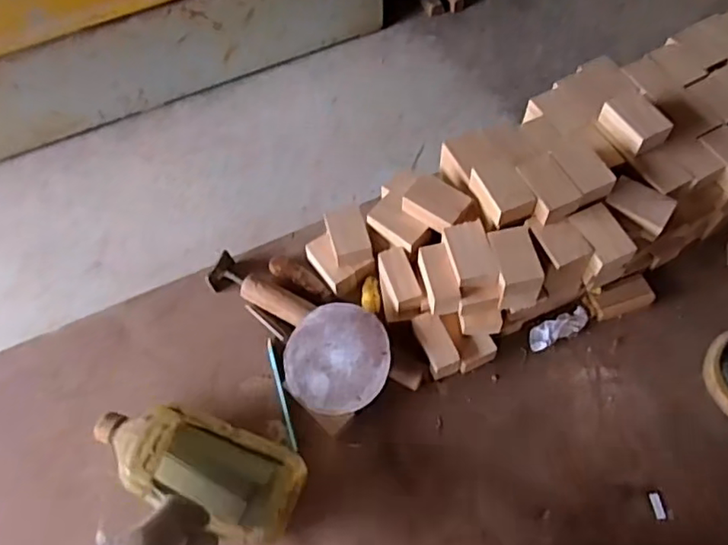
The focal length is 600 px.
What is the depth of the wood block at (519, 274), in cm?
62.5
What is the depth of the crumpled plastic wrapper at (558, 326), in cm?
67.8
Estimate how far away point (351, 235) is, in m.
0.674
